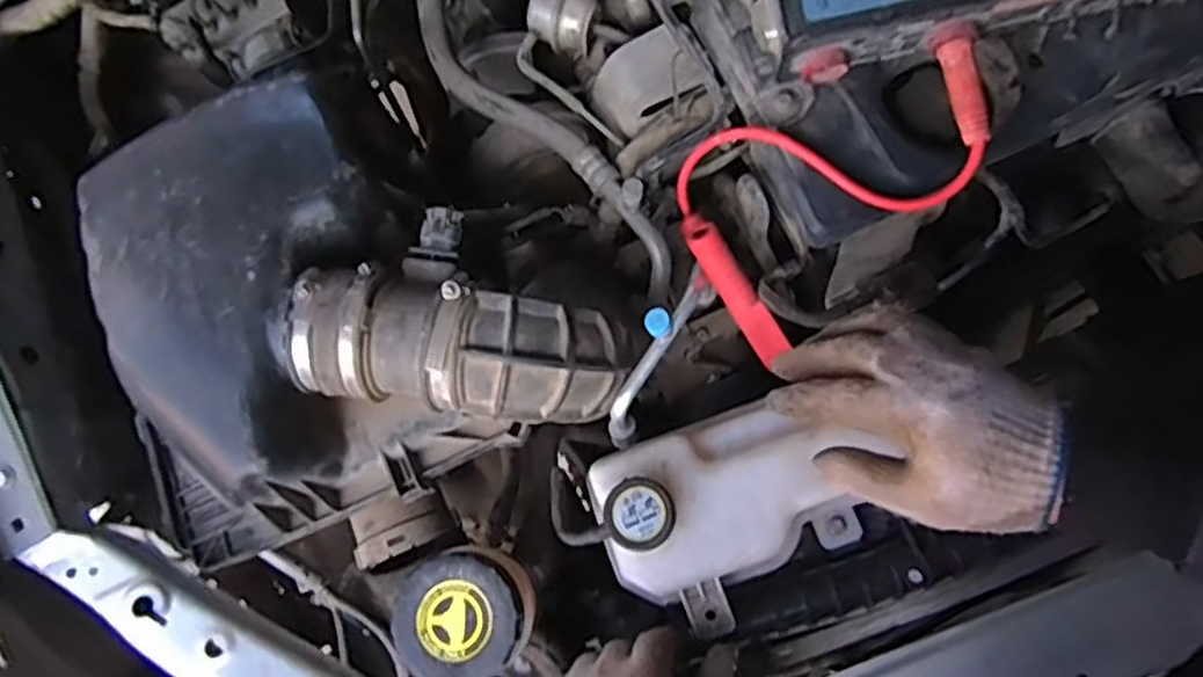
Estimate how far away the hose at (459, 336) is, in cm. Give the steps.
Edge pixels: (288, 323), (630, 369)
Physical span ≈ 23.5 cm
Span in the image = sqrt((630 - 288)^2 + (369 - 323)^2) = 345 px
Focal length ≈ 780 px
Depth = focal length * physical span / span in the image = 780 * 23.5 / 345 = 53.1 cm
